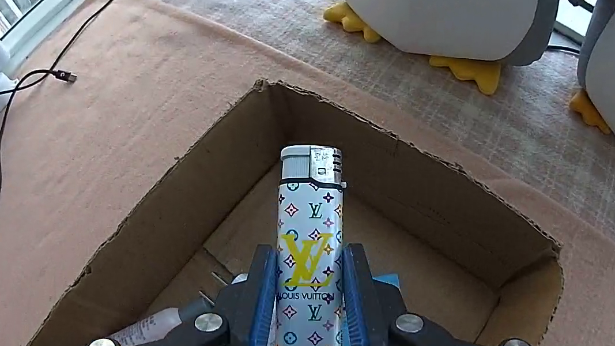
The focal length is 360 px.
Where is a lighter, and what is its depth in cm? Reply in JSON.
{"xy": [308, 343], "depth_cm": 10.2}
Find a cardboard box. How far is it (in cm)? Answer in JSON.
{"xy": [474, 266], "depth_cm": 16.7}
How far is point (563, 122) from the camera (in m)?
0.218
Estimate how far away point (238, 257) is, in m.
0.193
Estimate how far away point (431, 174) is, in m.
0.147
